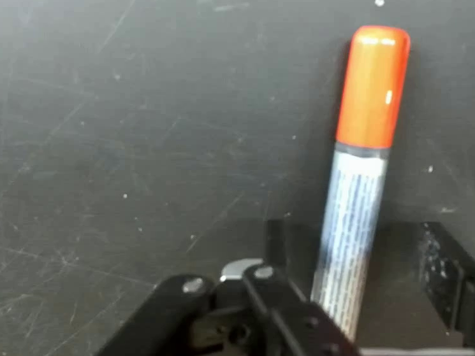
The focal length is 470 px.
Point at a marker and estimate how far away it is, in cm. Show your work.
Position in the image: (358, 173)
Endpoints: (330, 176), (383, 185)
Size in the image = √((383 − 330)² + (185 − 176)²) = 54 px
True size ≈ 1.8 cm
Distance from the camera = focal length × true size / size in the image = 470 × 1.8 / 54 = 15.7 cm
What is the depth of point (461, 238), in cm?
17.5
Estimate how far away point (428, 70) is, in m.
0.157
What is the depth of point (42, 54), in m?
0.160
